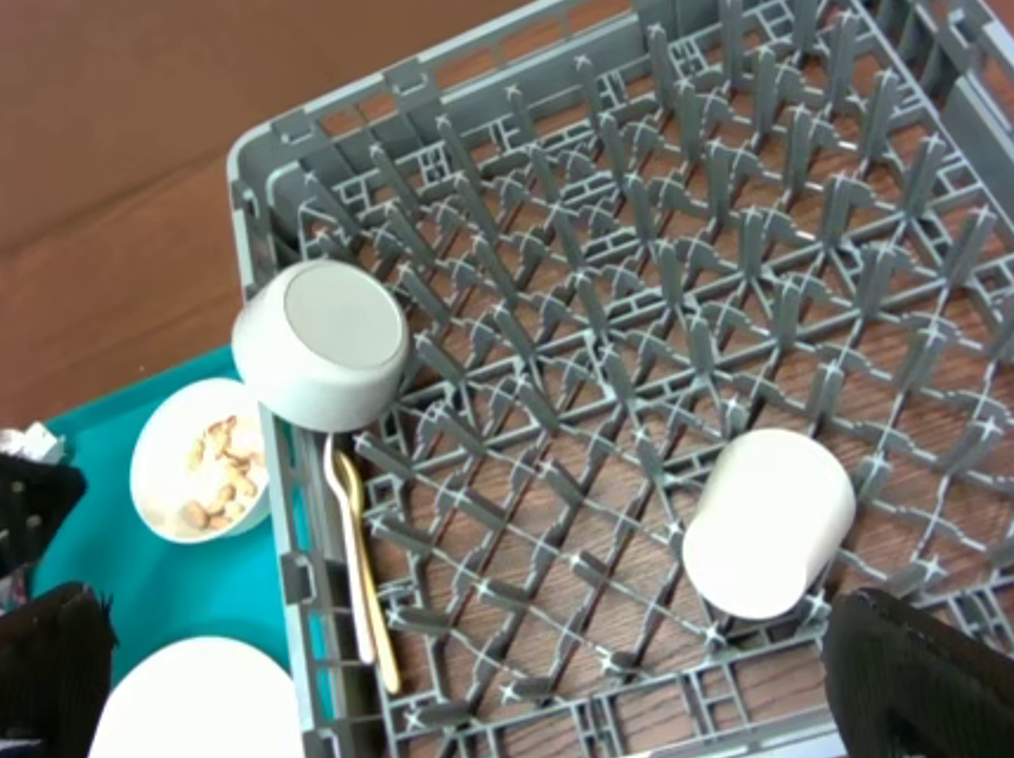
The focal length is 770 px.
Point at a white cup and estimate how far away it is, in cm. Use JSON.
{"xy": [774, 515], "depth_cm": 35.1}
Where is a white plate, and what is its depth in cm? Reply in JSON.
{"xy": [202, 711], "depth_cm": 51.9}
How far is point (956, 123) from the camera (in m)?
0.49
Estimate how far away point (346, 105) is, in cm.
57.7
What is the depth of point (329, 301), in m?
0.49
